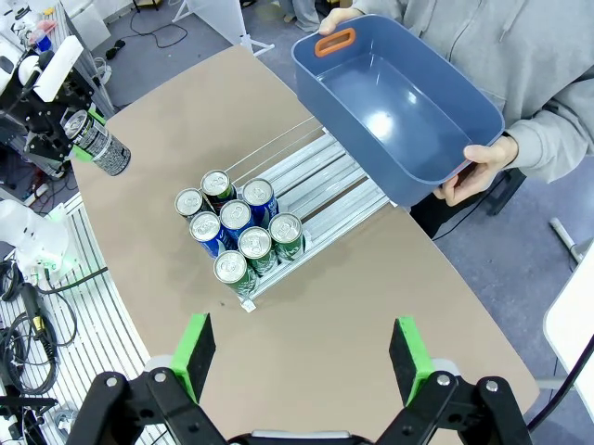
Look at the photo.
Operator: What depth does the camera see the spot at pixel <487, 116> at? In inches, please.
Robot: 16.4 in
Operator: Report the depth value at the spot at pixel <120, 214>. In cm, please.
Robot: 70.2 cm
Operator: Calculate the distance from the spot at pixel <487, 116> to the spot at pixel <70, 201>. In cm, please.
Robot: 110.1 cm
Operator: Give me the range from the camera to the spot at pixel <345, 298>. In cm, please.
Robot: 61.3 cm
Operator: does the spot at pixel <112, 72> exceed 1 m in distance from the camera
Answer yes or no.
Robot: Yes
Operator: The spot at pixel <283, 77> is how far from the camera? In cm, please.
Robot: 191.8 cm
